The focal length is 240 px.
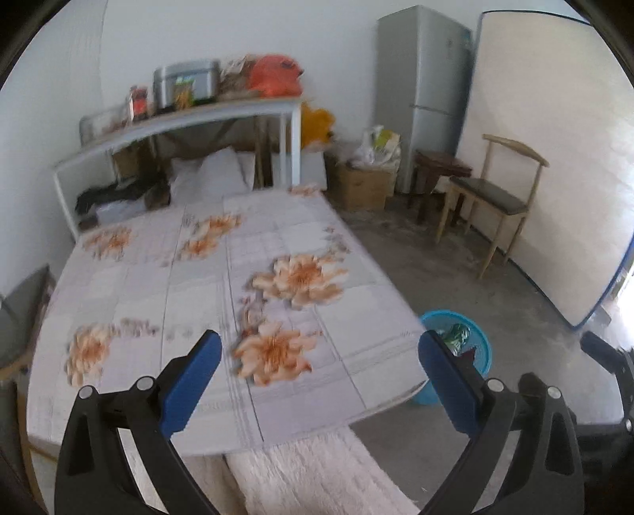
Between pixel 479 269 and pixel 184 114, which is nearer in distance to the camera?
pixel 184 114

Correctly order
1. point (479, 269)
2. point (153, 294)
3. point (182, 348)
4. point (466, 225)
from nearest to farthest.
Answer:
point (182, 348)
point (153, 294)
point (479, 269)
point (466, 225)

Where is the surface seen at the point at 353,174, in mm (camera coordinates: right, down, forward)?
(237, -569, 1447)

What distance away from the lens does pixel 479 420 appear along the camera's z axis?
0.05 m

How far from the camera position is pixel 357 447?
213mm

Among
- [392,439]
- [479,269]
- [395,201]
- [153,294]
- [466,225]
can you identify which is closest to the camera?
[153,294]

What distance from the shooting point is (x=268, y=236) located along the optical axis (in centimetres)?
44.5

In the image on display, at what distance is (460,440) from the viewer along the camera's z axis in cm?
50.4

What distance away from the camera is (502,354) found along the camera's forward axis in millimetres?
741

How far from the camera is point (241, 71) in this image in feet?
2.50

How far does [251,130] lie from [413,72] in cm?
130.9

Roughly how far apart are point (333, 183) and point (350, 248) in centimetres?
140.2

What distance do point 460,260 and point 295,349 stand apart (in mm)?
1297

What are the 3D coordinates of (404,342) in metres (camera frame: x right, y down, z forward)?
(0.106, 0.093, 0.268)

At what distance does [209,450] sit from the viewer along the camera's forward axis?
16.2 centimetres

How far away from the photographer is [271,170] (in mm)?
1577

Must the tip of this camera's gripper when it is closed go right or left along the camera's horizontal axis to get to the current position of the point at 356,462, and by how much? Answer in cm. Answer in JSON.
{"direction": "right", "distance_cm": 4.3}

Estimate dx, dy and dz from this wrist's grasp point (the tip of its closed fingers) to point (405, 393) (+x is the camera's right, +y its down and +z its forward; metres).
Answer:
(0.094, 0.099, 0.086)

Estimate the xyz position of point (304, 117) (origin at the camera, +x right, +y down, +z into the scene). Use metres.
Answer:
(-0.083, -1.066, 1.530)

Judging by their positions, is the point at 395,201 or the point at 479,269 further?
the point at 395,201

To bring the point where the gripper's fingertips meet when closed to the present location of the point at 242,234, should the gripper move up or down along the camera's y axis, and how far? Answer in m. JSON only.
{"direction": "up", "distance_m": 0.094}

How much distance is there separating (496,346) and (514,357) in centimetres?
11.2

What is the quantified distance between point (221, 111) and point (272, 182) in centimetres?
93.4

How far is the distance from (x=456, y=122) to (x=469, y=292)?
4.585 feet

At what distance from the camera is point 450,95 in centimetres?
131.7

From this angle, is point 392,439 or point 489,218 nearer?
point 392,439

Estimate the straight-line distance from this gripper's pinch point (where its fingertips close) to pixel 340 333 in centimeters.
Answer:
15.9
